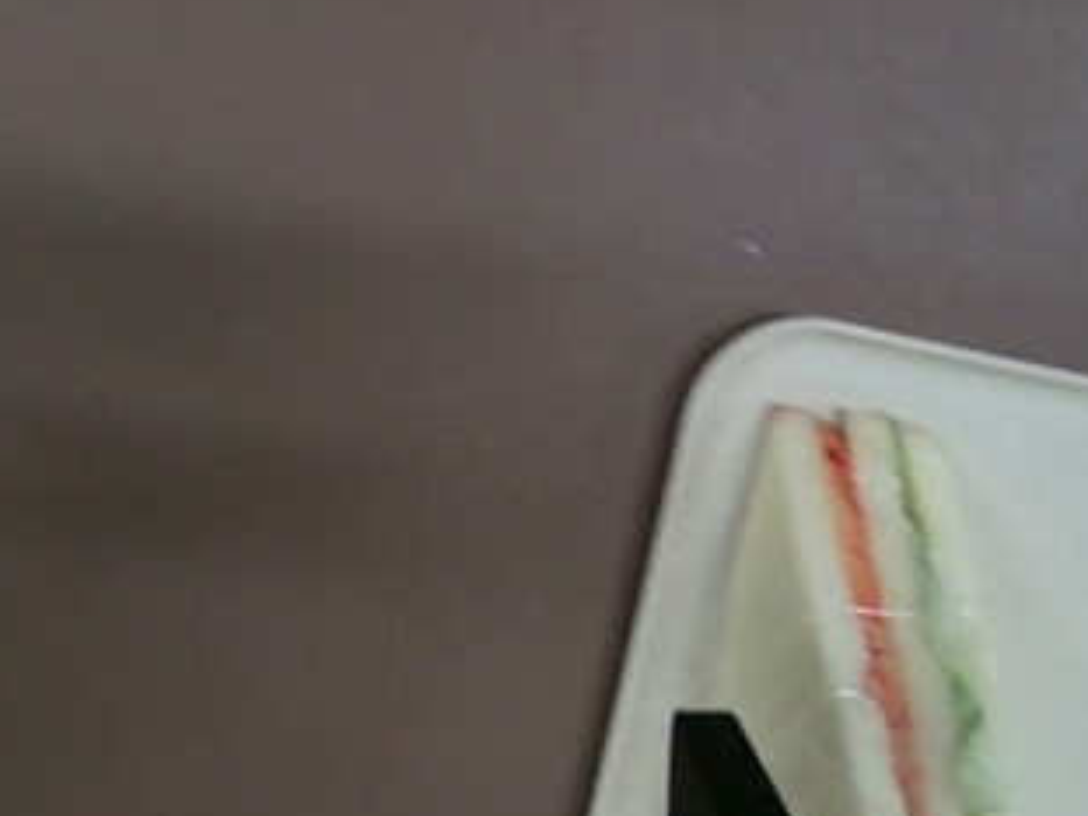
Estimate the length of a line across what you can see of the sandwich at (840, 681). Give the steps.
True size ≈ 7.7 cm
Edges: (711, 695), (986, 666)
Size in pixels = √((986 − 711)² + (695 − 666)²) = 277 px
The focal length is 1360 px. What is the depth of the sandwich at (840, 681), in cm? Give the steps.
Depth = focal length × true size ÷ size in pixels = 1360 × 7.7 ÷ 277 = 37.8 cm
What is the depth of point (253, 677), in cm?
39.9
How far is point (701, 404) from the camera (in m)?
0.383
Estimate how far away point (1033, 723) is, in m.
0.384
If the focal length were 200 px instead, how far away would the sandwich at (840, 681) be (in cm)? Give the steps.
Depth = focal length × true size ÷ size in pixels = 200 × 7.7 ÷ 277 = 5.6 cm
